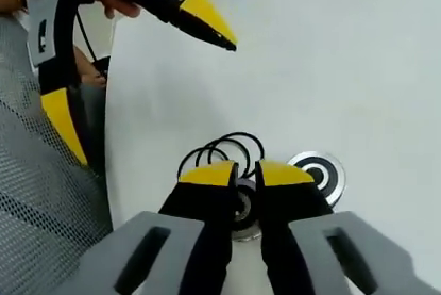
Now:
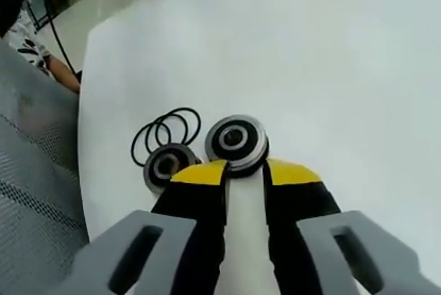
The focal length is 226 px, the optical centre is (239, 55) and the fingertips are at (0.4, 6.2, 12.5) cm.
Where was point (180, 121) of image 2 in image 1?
[237, 148]
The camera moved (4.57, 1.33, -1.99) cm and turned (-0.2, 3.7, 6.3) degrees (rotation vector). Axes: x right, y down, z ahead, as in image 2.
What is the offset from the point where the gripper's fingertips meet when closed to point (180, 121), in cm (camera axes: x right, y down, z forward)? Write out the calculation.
In image 1: (237, 148)
Lens distortion: small
Corrected for the turn = (237, 148) rotated by (0.2, -3.7, -6.3) degrees = (233, 148)
Shift in x = 233 − 180 = 53 px
Pixels from centre = 233 − 239 = -6 px
Depth = (focal length × move right − pixels from centre × move ahead) ÷ shift = (226 × 4.57 − (-6) × (-1.99)) ÷ 53 = (1032.82 − 11.94) ÷ 53 = 1020.88 ÷ 53 = 19.3 cm
Right of the camera ≈ -5.3 cm
Down from the camera ≈ 5.9 cm
From the fingertips = (right, down, depth) − fingertips = (-5.3, 5.9, 19.3) − (0.4, 6.2, 12.5) = (-5.7, -0.3, 6.8) cm
Would the fingertips close on that exact spot? no
